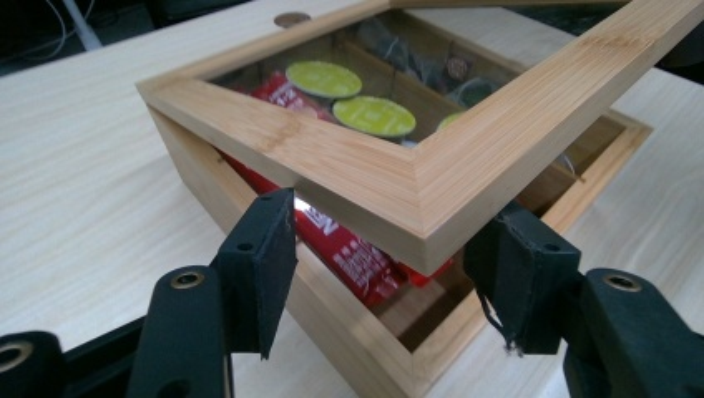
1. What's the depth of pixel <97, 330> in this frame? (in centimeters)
21 centimeters
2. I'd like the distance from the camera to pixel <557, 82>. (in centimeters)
11 centimeters
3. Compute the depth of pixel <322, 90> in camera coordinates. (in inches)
9 inches
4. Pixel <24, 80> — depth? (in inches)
15 inches
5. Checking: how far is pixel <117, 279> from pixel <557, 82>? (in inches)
10 inches
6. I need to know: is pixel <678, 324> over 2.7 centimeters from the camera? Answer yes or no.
Yes
